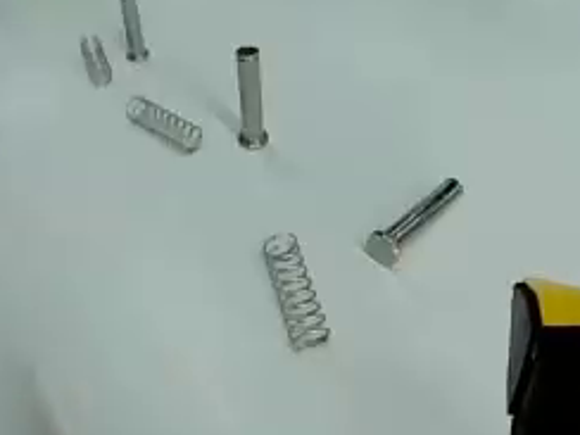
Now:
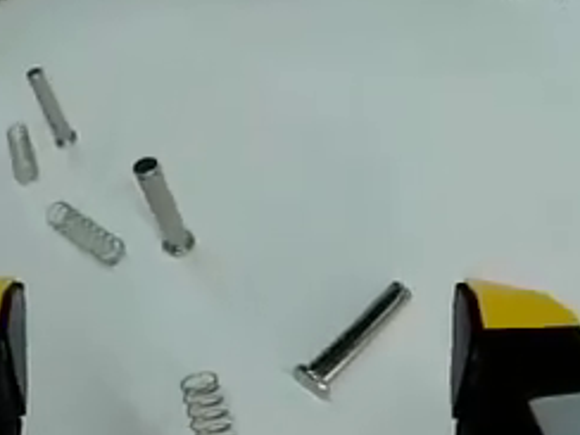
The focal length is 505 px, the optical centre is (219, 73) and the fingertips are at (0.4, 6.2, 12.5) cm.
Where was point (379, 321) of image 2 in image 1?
[439, 206]
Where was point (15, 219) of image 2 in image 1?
[91, 113]
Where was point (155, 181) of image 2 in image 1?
[252, 67]
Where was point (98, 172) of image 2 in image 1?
[172, 80]
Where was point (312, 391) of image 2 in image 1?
[381, 260]
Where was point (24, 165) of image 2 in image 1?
[100, 70]
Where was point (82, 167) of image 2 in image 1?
[155, 76]
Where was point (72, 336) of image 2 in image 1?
[151, 208]
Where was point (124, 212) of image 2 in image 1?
[201, 111]
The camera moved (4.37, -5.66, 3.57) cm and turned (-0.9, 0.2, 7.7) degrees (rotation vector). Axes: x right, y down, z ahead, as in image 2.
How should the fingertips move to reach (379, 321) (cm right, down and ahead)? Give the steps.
Same point in image 1: (439, 206)
Lens distortion: too large to triangulate
Depth: about 18.2 cm
Right of the camera: about 6.6 cm
Down from the camera: about 10.2 cm
From the fingertips = (right, down, depth) - fingertips = (6.6, 10.2, 18.2) - (0.4, 6.2, 12.5) = (6.2, 4.0, 5.7) cm
Between the fingers? no
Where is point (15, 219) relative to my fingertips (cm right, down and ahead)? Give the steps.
Same point in image 1: (91, 113)
Lens distortion: too large to triangulate
Depth: about 27.9 cm
Right of the camera: about -12.4 cm
Down from the camera: about 8.9 cm
From the fingertips = (right, down, depth) - fingertips = (-12.4, 8.9, 27.9) - (0.4, 6.2, 12.5) = (-12.8, 2.7, 15.4) cm
Between the fingers? no
